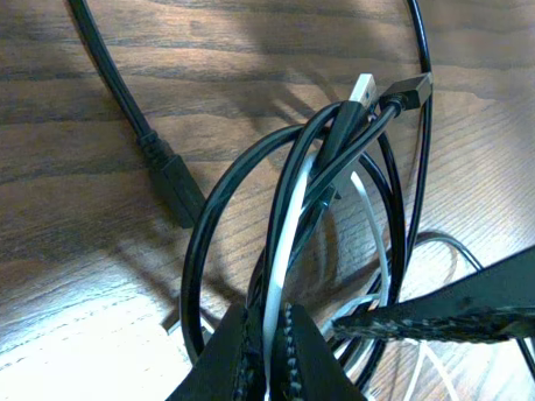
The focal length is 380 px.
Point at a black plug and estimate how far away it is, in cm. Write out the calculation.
Location: (175, 184)
Edge pixels: (154, 189), (188, 169)
Size in pixels = √((188 − 154)² + (189 − 169)²) = 39 px
True size ≈ 1.2 cm
Depth = focal length × true size ÷ size in pixels = 380 × 1.2 ÷ 39 = 11.7 cm
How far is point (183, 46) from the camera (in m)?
0.119
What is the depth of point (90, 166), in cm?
10.4
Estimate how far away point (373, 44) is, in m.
0.179
